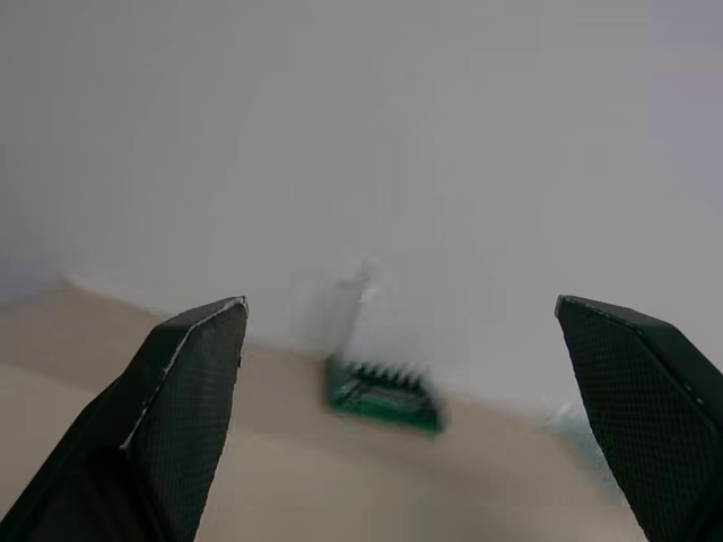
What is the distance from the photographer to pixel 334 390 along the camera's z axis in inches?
20.71

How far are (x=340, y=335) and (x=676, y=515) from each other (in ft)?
1.822

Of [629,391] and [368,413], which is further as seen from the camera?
[368,413]

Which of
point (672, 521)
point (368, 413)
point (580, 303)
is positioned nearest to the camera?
point (672, 521)

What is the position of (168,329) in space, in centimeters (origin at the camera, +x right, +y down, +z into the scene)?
(-3.2, 0.9, 7.3)

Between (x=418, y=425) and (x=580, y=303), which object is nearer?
(x=580, y=303)

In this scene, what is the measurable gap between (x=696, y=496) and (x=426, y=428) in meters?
0.484

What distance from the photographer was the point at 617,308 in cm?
8.6

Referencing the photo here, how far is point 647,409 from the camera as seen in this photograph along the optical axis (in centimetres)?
7.0

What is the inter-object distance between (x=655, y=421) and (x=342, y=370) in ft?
1.637

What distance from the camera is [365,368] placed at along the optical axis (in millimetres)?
576

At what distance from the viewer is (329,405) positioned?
1.639 feet

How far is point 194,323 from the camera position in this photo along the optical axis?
0.244 ft

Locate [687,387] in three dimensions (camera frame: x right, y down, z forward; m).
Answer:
(0.046, 0.016, 0.062)

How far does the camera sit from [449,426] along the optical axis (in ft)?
1.765

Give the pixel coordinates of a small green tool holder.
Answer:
[384,395]

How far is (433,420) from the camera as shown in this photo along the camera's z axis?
0.535 meters
